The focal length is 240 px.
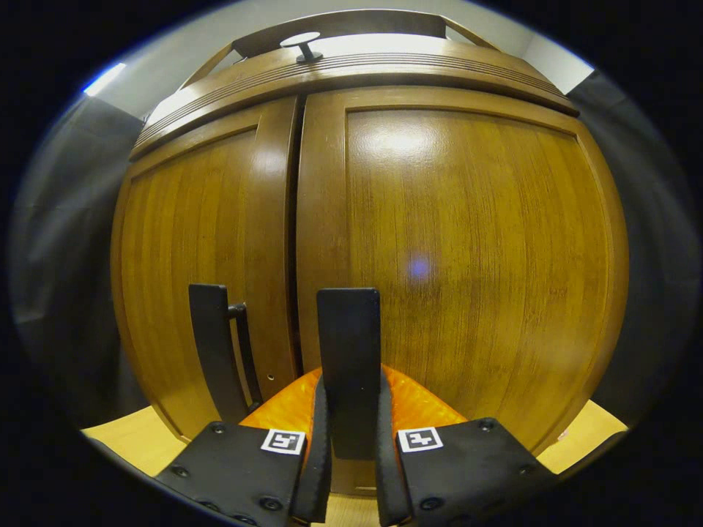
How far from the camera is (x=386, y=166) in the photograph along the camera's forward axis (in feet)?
0.45

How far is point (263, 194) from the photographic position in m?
0.14

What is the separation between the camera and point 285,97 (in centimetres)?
14.4

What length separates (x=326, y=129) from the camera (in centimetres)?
14.0

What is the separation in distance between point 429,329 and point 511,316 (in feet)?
0.19

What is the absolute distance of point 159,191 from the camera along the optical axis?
16.8 cm

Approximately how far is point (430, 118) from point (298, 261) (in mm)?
146

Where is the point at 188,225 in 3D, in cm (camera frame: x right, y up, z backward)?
(-13.7, 3.7, -16.1)

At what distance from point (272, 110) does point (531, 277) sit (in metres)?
0.24

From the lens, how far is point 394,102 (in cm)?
13.2

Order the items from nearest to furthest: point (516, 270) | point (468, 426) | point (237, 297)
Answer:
point (468, 426) < point (516, 270) < point (237, 297)

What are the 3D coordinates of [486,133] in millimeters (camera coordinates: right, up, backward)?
(97, 107, -124)

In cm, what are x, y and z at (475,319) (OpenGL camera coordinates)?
(7.8, -3.9, -12.9)

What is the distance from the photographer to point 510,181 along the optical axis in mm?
123

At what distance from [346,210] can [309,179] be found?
0.04 metres

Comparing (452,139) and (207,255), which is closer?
(452,139)

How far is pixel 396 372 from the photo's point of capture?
4.76 inches

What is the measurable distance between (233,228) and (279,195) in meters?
0.04

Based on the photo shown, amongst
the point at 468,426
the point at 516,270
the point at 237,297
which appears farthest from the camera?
the point at 237,297

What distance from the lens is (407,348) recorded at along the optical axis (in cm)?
13.6

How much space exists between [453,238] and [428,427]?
0.374 ft

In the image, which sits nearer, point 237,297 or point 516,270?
point 516,270
